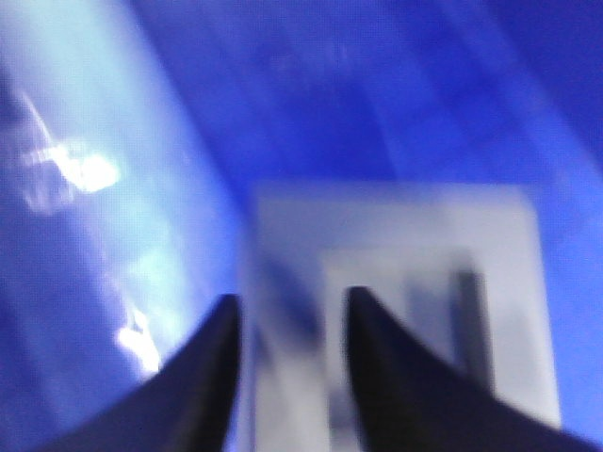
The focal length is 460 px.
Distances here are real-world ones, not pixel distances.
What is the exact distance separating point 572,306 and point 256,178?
0.168m

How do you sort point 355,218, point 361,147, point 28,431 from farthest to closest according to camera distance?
point 361,147 > point 28,431 > point 355,218

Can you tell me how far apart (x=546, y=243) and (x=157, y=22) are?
227mm

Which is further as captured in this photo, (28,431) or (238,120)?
(238,120)

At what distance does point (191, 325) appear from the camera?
19.9 centimetres

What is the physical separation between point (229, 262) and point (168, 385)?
133 millimetres

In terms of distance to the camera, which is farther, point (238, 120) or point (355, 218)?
point (238, 120)

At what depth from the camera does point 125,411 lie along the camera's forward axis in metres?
0.069

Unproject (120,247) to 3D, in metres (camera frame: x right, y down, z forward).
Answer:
(-0.074, 0.018, 0.204)

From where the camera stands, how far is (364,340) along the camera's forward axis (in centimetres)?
11.0

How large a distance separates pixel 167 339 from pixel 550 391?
0.463ft

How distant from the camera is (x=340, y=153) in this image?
0.235 m

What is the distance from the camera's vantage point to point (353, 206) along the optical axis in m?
0.147

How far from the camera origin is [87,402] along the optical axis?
0.185m

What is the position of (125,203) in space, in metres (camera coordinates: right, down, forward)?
(-0.073, -0.001, 0.210)

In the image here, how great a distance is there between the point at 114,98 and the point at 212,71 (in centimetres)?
4.9

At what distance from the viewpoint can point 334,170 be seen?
9.11 inches

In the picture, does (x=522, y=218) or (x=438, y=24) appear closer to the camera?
(x=522, y=218)

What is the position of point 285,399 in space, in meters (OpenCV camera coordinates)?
(-0.001, 0.054, 0.130)

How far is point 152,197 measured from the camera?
0.698ft

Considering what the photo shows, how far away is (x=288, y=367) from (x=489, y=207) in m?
0.082

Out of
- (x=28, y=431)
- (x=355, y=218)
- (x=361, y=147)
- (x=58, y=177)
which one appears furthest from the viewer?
(x=361, y=147)

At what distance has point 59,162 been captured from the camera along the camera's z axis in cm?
21.0
